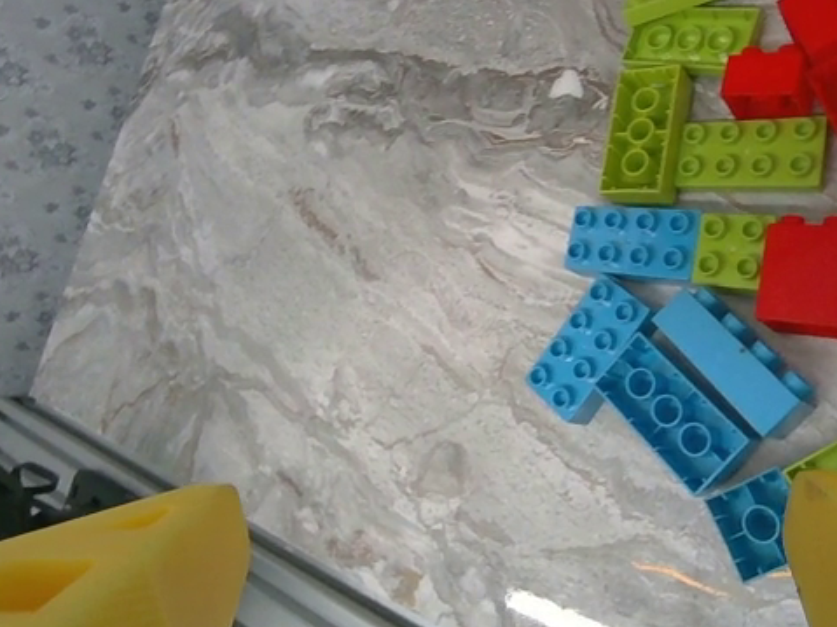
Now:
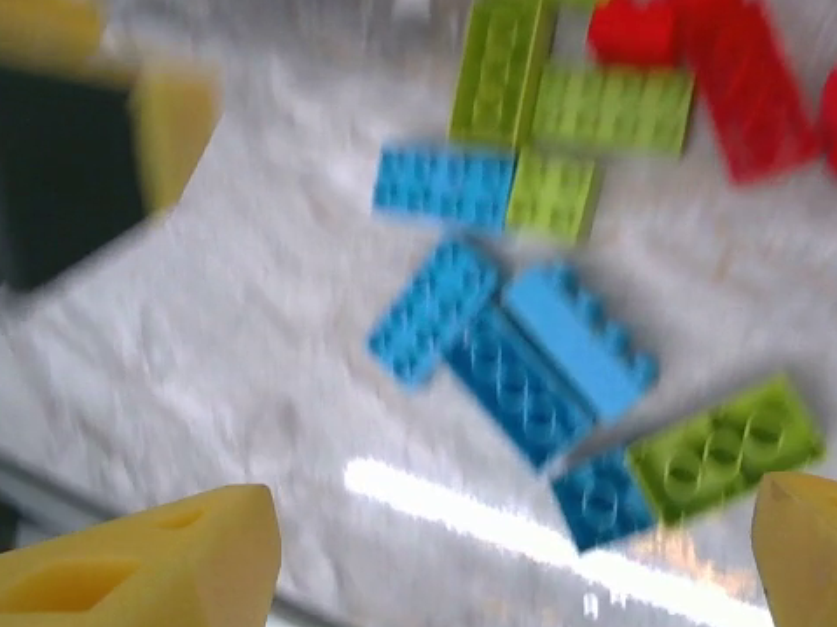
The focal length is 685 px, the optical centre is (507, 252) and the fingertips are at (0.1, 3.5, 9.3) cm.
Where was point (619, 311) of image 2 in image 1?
[771, 337]
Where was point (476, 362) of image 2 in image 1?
[631, 392]
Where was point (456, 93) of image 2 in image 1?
[606, 157]
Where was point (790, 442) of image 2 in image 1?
out of view
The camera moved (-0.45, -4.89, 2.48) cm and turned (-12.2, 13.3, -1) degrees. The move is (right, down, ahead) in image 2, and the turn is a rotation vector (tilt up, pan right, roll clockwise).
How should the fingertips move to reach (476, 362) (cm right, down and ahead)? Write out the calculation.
Same point in image 1: (631, 392)
Lens distortion: small
Without the rotation = (631, 392) rotated by (12.2, -13.3, 1) degrees = (468, 243)
Disparity in y = 243 − 362 = -119 px
Pixels from centre = 243 − 252 = -9 px
Depth = (focal length × move down − pixels from centre × move ahead) ÷ disparity = (685 × (-4.89) − (-9) × 2.48) ÷ (-119) = (-3349.65 − (-22.32)) ÷ (-119) = -3327.33 ÷ (-119) = 28.0 cm
Right of the camera = (x − centre x) × depth ÷ focal length = (476 − 507) × 28.0 ÷ 685 = -1.3 cm
Down from the camera = (y − centre y) × depth ÷ focal length = (362 − 252) × 28.0 ÷ 685 = 4.5 cm
From the fingertips = (right, down, depth) − fingertips = (-1.3, 4.5, 28.0) − (0.1, 3.5, 9.3) = (-1.4, 1.0, 18.7) cm
Between the fingers? no
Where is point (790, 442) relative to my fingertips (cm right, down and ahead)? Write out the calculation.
Same point in image 1: out of view, so can't triangulate
Depth by eye ≈ 23.5 cm
Right of the camera = (x − centre x) × depth ÷ focal length = (790 − 507) × 23.5 ÷ 685 = 9.7 cm
Down from the camera = (y − centre y) × depth ÷ focal length = (442 − 252) × 23.5 ÷ 685 = 6.5 cm
From the fingertips = (right, down, depth) − fingertips = (9.7, 6.5, 23.5) − (0.1, 3.5, 9.3) = (9.6, 3.0, 14.2) cm
Between the fingers? no
